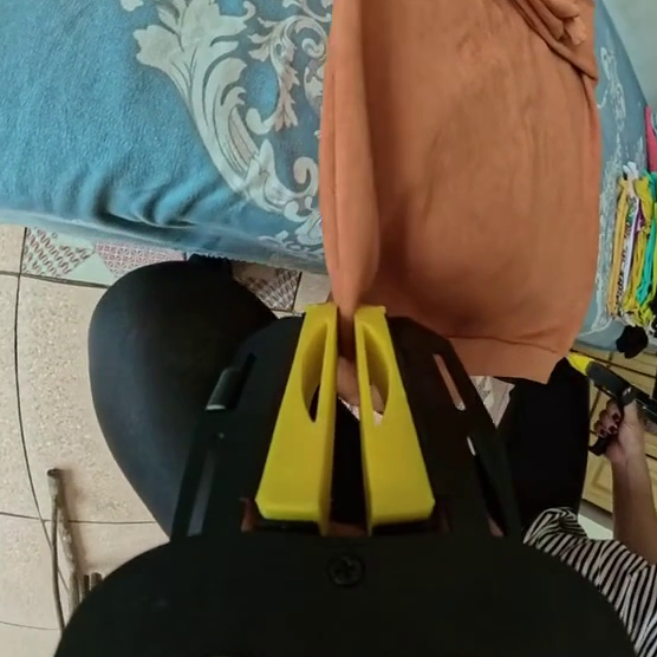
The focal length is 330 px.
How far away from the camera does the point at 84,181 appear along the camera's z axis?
153 mm

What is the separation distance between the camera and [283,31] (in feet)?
0.572

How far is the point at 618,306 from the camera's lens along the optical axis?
2.197ft

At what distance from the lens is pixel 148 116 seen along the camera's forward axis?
0.149m

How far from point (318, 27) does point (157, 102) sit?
13.6 centimetres

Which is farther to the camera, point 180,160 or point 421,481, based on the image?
point 180,160

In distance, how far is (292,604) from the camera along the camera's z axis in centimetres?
4.4

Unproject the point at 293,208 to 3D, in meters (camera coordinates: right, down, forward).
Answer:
(-0.024, -0.081, 0.217)

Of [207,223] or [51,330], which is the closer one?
[207,223]

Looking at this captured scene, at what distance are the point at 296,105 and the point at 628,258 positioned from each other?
934mm

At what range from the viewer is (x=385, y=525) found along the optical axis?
0.061m

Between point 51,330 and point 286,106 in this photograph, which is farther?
point 51,330

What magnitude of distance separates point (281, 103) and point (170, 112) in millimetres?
72

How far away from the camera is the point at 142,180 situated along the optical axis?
0.169 meters

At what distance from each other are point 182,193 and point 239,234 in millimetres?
67

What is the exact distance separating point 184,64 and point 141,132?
0.051 metres

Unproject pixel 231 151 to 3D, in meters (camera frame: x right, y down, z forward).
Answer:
(-0.059, -0.104, 0.177)

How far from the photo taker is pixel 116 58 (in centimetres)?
12.9

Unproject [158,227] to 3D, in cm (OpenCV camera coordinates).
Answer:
(-13.5, -7.9, 23.7)

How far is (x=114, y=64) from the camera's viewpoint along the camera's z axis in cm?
12.9

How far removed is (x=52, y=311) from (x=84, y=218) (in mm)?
649

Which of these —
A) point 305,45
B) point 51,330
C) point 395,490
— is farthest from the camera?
point 51,330

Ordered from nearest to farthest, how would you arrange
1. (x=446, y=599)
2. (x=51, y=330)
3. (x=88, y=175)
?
(x=446, y=599) → (x=88, y=175) → (x=51, y=330)
